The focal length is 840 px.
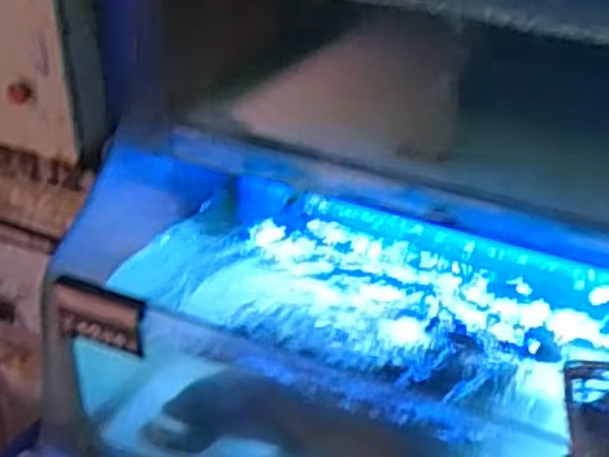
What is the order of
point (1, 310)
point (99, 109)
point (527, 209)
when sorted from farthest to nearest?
point (1, 310) > point (99, 109) > point (527, 209)

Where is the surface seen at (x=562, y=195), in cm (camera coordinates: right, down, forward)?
(30.9, -3.8, 100.8)

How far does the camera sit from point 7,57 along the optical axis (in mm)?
1580

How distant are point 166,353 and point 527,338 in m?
0.464

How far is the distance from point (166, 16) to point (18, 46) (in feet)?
1.833

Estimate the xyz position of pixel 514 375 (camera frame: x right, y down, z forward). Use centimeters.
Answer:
(25.8, 18.0, 101.0)

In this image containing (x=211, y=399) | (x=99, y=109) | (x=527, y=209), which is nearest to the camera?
(x=527, y=209)

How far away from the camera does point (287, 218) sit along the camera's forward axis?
4.383 ft

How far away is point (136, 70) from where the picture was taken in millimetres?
1144

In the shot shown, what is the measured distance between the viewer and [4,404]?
1838mm

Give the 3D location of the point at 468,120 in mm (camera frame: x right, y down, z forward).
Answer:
(203, -132, 1060)

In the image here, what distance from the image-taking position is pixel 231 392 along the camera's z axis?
1.148 metres

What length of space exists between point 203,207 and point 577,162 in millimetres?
580

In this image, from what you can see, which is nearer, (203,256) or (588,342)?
(588,342)

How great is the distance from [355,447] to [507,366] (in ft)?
0.737

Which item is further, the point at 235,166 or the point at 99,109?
the point at 99,109

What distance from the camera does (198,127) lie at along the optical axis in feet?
4.017

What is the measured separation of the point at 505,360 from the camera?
103.4 cm

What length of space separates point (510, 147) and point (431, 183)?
108mm

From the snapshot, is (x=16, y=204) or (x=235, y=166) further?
(x=16, y=204)

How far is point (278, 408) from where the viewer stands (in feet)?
3.688

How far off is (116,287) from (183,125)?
25.0 centimetres

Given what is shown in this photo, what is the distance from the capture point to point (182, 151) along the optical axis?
122.7cm
